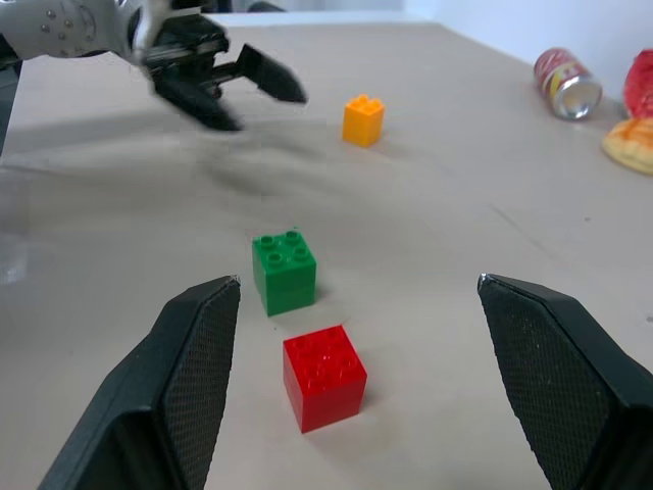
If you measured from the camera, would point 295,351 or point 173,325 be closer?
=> point 173,325
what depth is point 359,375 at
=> 189mm
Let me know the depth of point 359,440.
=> 197mm
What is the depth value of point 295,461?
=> 187mm
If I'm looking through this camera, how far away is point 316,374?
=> 186mm
